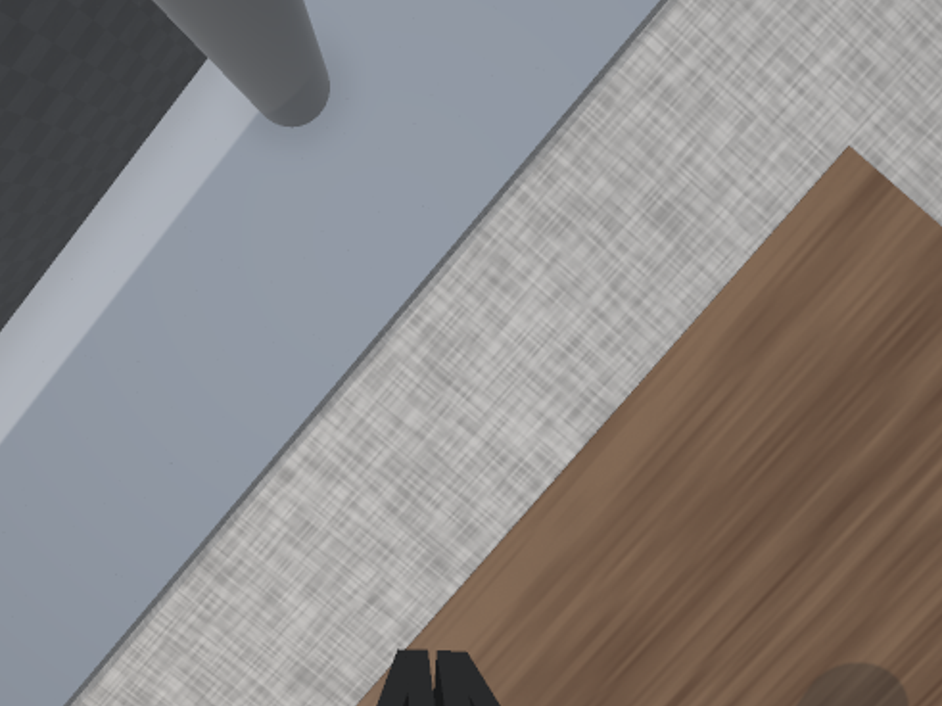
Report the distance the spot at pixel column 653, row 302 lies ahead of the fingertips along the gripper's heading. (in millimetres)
About 146 mm.
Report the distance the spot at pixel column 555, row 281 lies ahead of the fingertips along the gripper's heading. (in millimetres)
About 147 mm.
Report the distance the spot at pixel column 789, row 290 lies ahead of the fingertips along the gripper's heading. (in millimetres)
About 145 mm.
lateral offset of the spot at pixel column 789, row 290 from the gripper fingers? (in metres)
Right by 0.111 m.
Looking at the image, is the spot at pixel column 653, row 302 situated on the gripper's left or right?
Right.
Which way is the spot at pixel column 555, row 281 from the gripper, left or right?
Right.
